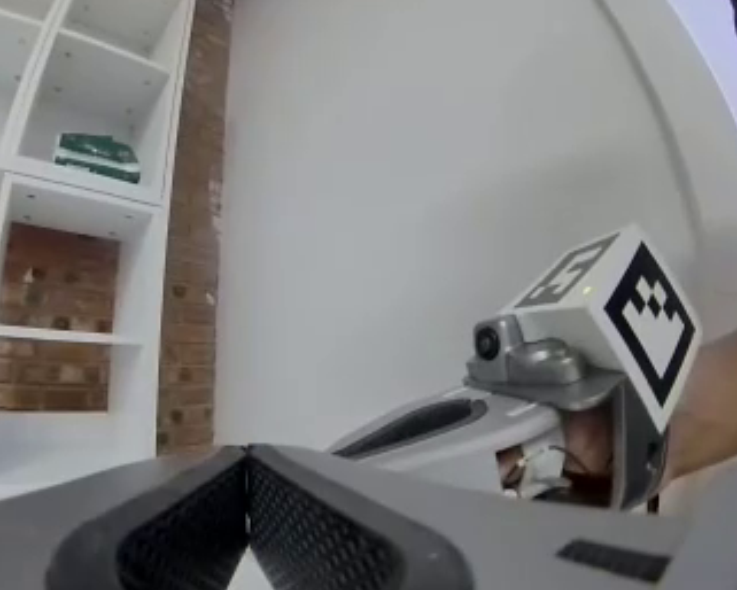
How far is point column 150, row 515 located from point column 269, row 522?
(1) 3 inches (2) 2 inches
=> 2
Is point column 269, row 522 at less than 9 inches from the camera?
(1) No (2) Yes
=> 2
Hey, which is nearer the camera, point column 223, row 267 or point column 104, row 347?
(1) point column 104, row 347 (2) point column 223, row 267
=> 1
